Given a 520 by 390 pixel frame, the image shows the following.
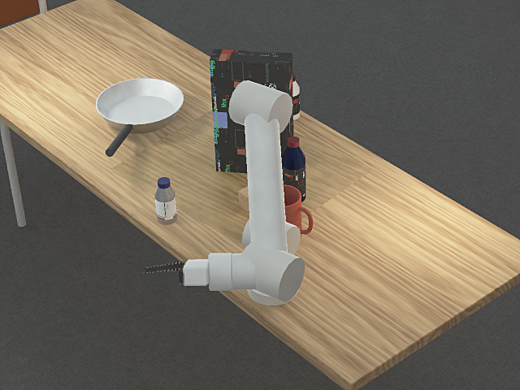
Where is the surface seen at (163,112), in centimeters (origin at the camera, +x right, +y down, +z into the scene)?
(-26.4, -22.6, 332.9)

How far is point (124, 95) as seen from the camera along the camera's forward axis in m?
3.39

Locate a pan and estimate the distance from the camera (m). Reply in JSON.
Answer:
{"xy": [138, 107], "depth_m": 3.353}

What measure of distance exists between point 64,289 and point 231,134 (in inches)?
42.63

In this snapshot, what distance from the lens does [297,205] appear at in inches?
110.21

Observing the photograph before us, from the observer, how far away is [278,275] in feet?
7.20

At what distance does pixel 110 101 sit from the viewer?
11.025 feet

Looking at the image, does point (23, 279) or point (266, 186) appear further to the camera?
point (23, 279)

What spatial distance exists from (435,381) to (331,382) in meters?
0.29

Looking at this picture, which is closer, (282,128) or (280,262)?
(280,262)

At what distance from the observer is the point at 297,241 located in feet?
8.65

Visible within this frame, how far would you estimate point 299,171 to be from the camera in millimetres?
2923

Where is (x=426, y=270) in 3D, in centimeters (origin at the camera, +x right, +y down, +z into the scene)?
(37.8, 17.3, 275.7)

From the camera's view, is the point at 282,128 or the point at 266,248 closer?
the point at 266,248

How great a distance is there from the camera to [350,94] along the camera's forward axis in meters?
4.74

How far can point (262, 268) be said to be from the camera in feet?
7.26

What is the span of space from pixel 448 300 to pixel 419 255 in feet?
0.54

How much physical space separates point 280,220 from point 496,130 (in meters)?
2.40
